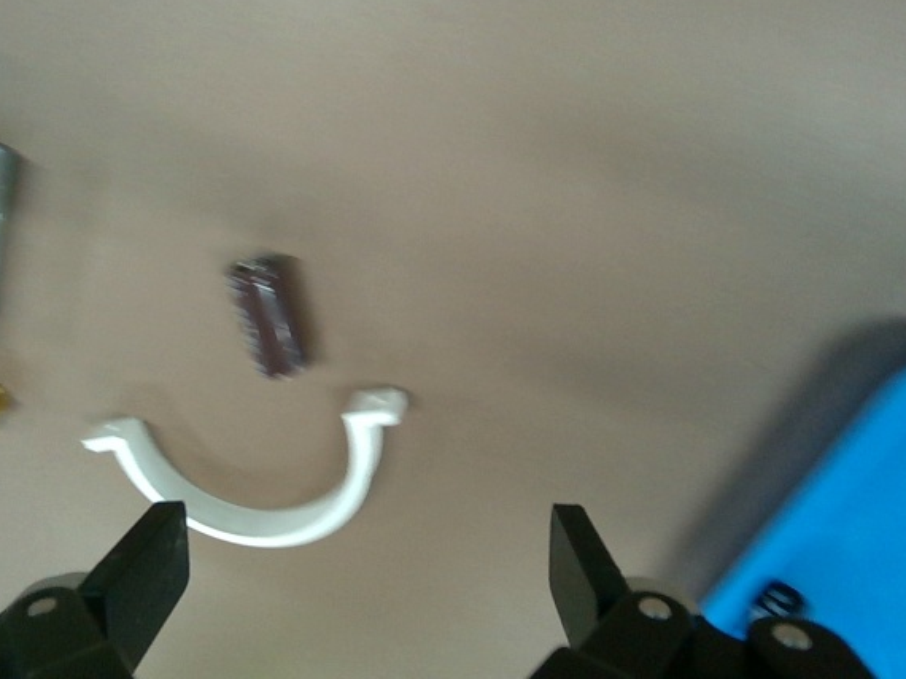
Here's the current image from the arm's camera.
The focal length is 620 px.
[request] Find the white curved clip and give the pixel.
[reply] (263, 527)
